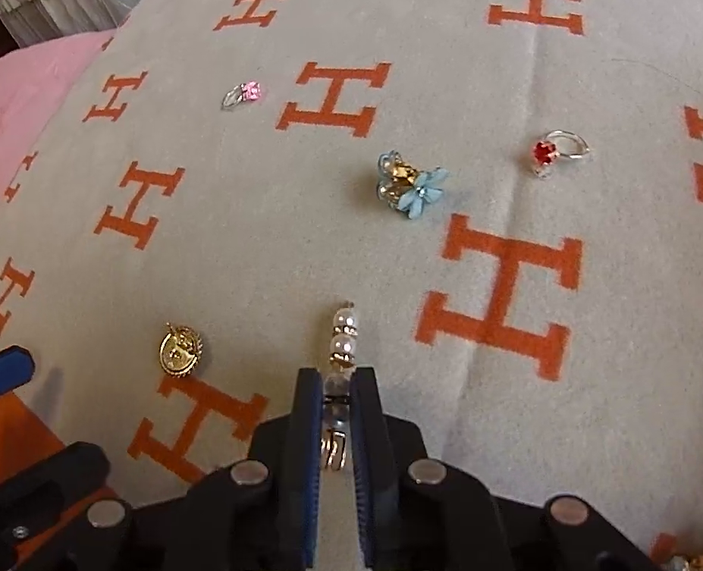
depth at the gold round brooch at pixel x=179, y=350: 163 mm
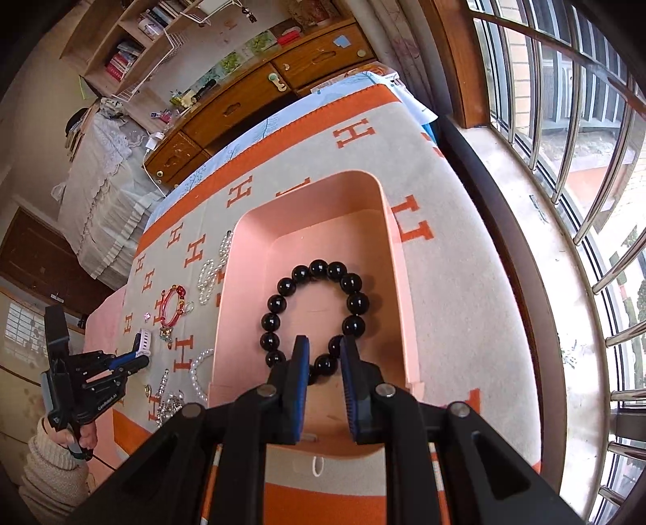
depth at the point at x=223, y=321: 171 mm
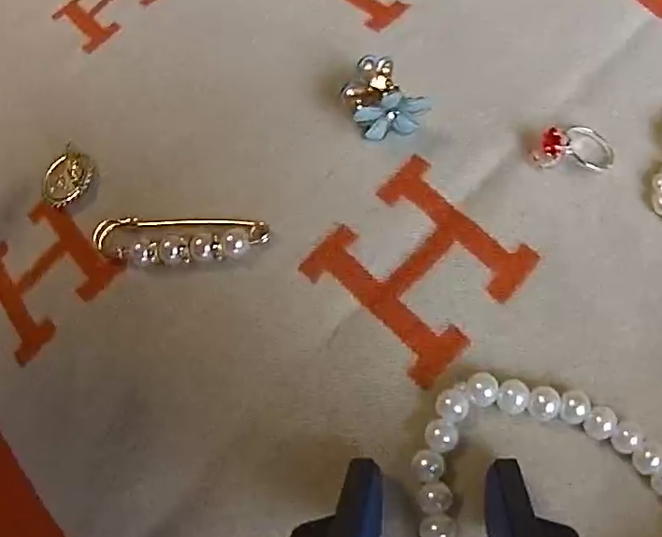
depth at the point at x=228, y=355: 142 mm
